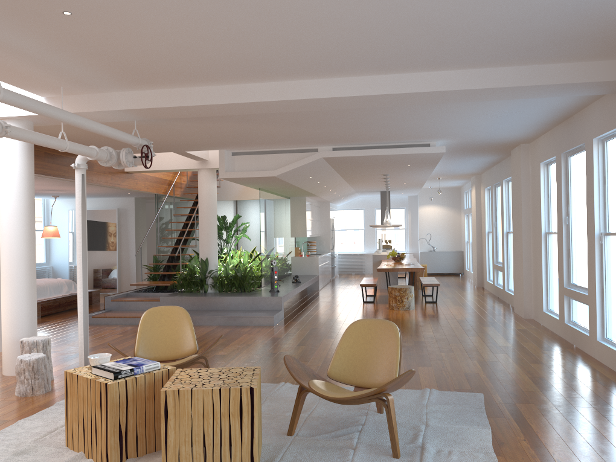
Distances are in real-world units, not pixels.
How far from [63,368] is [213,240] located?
4144 millimetres

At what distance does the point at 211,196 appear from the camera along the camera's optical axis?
31.3 feet

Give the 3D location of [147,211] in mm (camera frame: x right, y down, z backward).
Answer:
(-4334, -539, -14472)

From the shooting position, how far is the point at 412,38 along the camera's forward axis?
12.7ft

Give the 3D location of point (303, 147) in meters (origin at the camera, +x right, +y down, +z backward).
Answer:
(-0.07, -1.28, -8.22)

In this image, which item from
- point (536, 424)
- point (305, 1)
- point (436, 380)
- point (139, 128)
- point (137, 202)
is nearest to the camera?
point (305, 1)

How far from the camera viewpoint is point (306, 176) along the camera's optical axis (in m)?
9.23

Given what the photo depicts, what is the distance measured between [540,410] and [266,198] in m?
7.30

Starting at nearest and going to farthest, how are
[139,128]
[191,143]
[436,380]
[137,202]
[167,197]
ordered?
[436,380], [139,128], [191,143], [167,197], [137,202]

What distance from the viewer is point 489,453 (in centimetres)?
332

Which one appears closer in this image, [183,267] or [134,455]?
[134,455]

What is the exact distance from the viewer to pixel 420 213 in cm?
1701

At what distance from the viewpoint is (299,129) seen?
22.2 feet

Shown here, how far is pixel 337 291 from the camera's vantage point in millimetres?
12479

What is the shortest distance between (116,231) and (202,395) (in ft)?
35.8

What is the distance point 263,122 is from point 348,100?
5.27 feet

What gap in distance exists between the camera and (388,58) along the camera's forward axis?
434 centimetres

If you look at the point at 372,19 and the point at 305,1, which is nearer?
the point at 305,1

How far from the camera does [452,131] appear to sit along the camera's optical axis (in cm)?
710

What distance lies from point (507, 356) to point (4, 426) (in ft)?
15.9

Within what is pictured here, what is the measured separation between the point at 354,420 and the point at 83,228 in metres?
3.49

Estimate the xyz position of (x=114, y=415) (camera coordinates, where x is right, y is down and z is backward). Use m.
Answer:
(-1.17, 1.12, -3.23)
